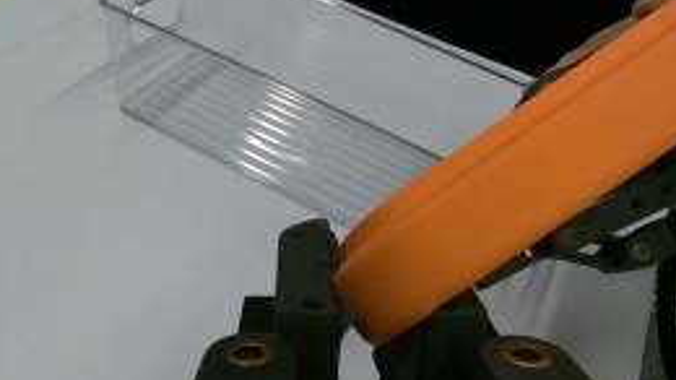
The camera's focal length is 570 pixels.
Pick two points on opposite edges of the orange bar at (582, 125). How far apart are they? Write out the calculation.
True size ≈ 1.8 cm
Opposite edges: (554, 83), (620, 180)
Apparent size = √((620 − 554)² + (180 − 83)²) = 117 px
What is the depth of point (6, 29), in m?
0.398
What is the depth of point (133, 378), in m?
0.254
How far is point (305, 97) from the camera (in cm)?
28.5
